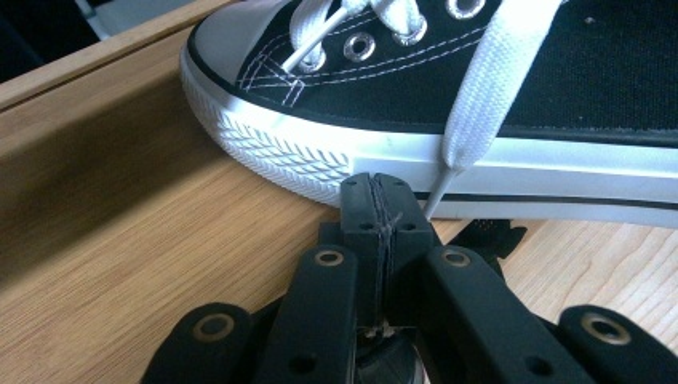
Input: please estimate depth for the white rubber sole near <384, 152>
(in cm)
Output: 9.8 centimetres
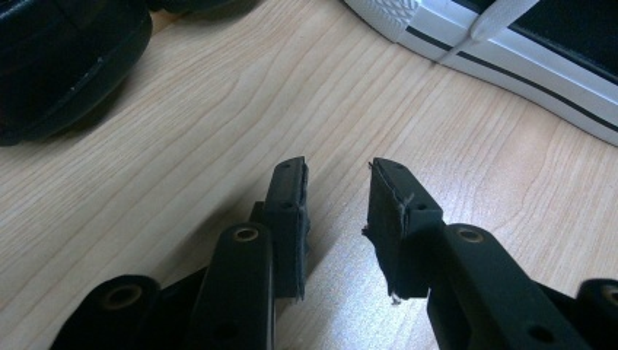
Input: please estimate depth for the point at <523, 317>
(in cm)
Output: 4.9 centimetres
